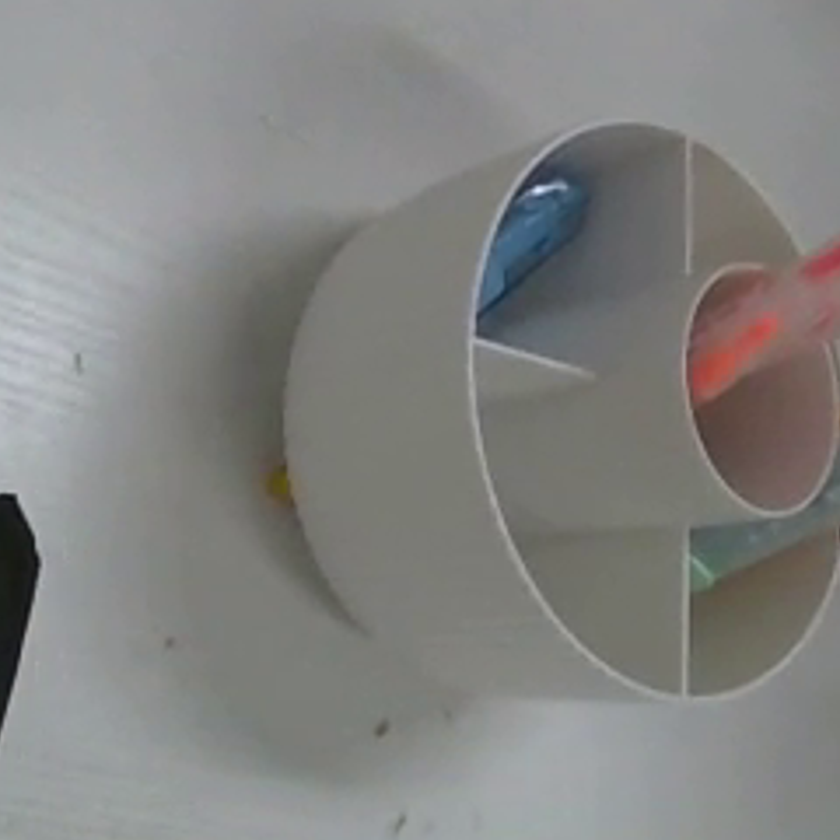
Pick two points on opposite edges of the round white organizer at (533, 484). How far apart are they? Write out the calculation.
Physical span ≈ 13.7 cm
Edge pixels: (288, 411), (838, 411)
Apparent span = 838 − 288 = 550 px
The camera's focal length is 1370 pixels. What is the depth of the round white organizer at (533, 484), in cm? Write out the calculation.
Depth = focal length × physical span / apparent span = 1370 × 13.7 / 550 = 34.1 cm
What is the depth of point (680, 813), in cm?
45.7
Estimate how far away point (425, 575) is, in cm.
31.9
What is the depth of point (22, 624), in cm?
14.9
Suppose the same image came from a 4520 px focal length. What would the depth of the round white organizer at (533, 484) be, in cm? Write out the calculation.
Depth = focal length × physical span / apparent span = 4520 × 13.7 / 550 = 112.6 cm
